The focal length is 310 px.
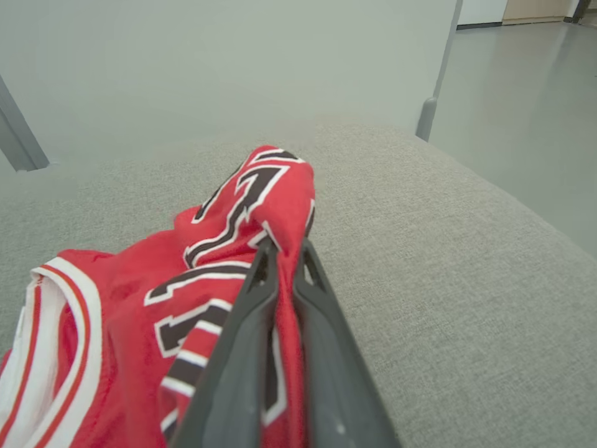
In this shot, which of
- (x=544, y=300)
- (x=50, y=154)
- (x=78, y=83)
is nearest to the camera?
(x=544, y=300)

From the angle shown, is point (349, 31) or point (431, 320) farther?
point (349, 31)

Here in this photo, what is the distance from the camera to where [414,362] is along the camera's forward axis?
7.11 inches

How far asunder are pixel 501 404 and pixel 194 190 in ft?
0.910

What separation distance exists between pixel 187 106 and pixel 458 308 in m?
0.632

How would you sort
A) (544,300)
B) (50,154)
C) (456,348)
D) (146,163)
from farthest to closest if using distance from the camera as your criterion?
1. (50,154)
2. (146,163)
3. (544,300)
4. (456,348)

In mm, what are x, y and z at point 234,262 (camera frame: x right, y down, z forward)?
(-22, 14, 105)

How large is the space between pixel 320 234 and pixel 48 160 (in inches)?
26.24

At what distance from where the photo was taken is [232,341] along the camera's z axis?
65 mm

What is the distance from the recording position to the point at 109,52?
0.531 metres

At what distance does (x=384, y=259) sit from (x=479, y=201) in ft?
0.415

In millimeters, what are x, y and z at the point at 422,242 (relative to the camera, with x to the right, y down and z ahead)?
(98, 15, 253)

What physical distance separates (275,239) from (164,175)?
0.271 meters

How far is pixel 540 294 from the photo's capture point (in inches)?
8.58

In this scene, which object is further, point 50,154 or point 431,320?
point 50,154

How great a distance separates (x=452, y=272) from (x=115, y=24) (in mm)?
649

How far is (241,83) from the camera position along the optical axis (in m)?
0.653

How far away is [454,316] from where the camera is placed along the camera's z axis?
20.4 centimetres

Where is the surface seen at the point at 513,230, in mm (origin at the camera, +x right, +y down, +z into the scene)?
(178, 5, 266)

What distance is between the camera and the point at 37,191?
297mm

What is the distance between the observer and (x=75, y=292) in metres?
0.161

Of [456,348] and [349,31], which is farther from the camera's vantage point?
[349,31]

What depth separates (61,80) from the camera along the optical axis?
0.529 m
